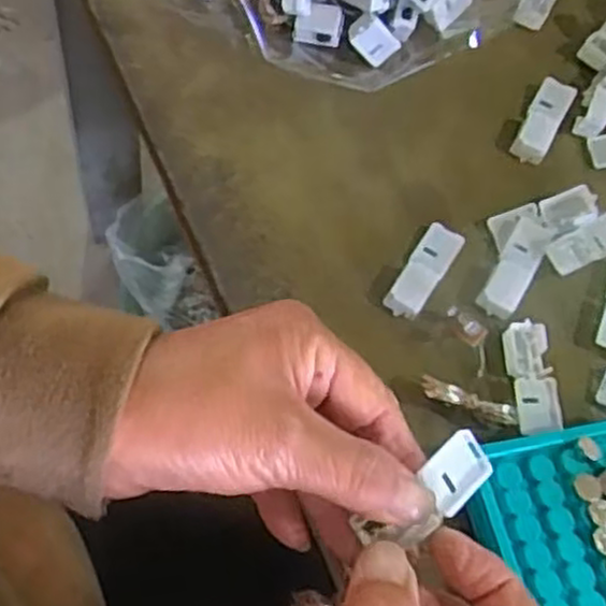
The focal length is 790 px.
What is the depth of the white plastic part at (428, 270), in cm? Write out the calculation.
Edges: (450, 230), (393, 315)
Actual size ≈ 5.1 cm
Apparent size = √((450 - 393)² + (315 - 230)²) = 102 px
Distance from the camera = focal length · actual size / apparent size = 790 · 5.1 / 102 = 39.5 cm
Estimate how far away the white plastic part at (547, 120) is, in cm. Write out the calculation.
Edges: (562, 83), (521, 161)
Actual size ≈ 4.9 cm
Apparent size = √((562 - 521)² + (161 - 83)²) = 88 px
Distance from the camera = focal length · actual size / apparent size = 790 · 4.9 / 88 = 44.0 cm
